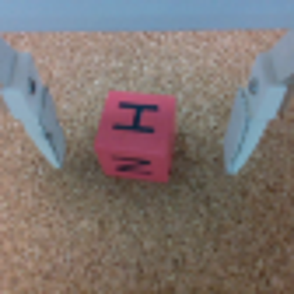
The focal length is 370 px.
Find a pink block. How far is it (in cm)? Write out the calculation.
Pixel: (134, 138)
Edges: (100, 133), (173, 139)
Size in the image = √((173 − 100)² + (139 − 133)²) = 73 px
Real size ≈ 3.4 cm
Depth = focal length × real size / size in the image = 370 × 3.4 / 73 = 17.2 cm
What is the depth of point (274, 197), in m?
0.195
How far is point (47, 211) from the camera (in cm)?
19.9
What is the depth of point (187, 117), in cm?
22.3
